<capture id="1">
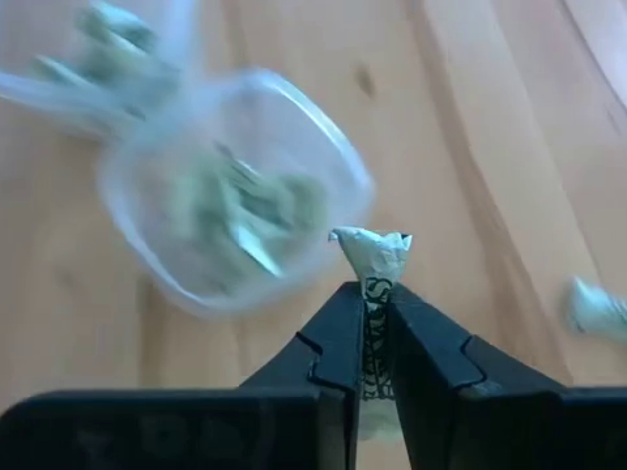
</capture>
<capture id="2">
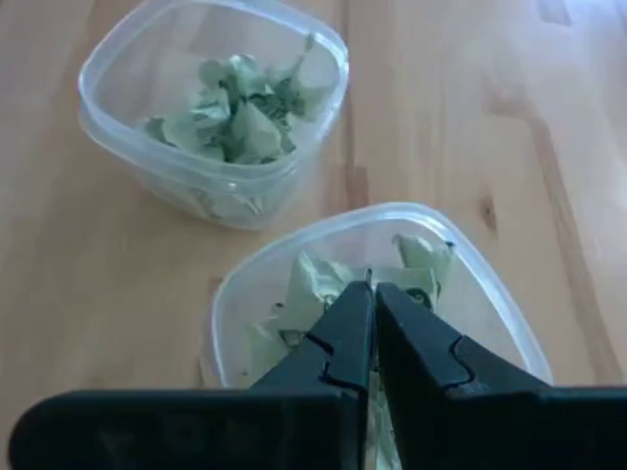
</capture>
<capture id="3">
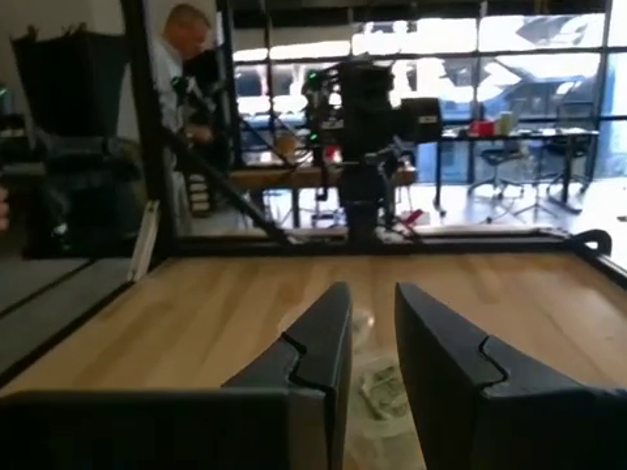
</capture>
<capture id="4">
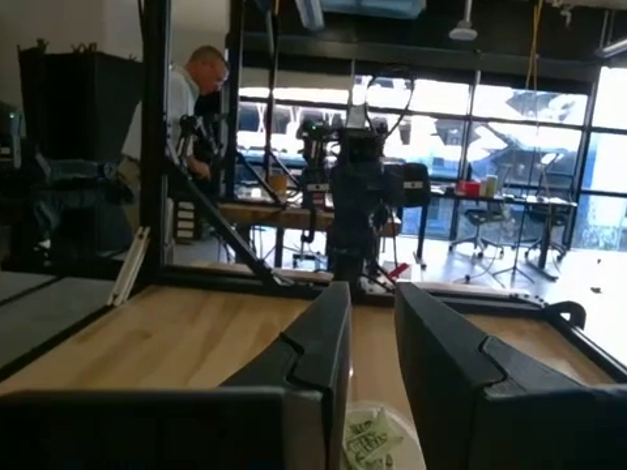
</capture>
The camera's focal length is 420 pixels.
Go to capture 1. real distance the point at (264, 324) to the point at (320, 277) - 3.4cm.
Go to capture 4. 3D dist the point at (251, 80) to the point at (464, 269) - 299.2cm.
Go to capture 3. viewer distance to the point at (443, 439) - 7.3cm.
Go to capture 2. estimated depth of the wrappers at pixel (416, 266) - 12.9cm.
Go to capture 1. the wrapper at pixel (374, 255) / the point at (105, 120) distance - 16.7cm.
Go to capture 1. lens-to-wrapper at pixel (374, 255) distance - 9.9cm.
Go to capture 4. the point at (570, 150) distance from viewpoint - 436.1cm.
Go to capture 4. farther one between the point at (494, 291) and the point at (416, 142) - The point at (416, 142).
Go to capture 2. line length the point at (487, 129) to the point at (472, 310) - 14.2cm.
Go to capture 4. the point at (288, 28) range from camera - 463.2cm.
